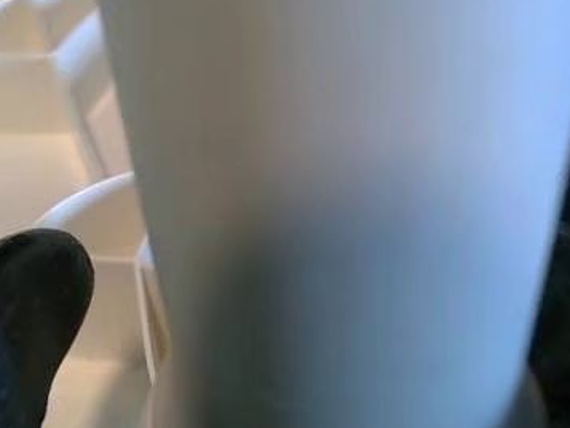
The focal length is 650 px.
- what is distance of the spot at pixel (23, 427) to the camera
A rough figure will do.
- The spot at pixel (23, 427) sits about 7cm away.
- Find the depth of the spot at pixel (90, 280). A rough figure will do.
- Approximately 10cm.
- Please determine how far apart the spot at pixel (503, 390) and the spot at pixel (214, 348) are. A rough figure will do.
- roughly 3cm
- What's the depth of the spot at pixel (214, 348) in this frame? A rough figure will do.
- I'd estimate 6cm.
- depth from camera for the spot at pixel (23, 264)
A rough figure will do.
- The depth is 8cm.
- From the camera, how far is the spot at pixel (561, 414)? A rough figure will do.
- Somewhere near 7cm.
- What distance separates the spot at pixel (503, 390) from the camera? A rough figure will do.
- Around 7cm.
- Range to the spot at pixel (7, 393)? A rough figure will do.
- Close to 7cm.
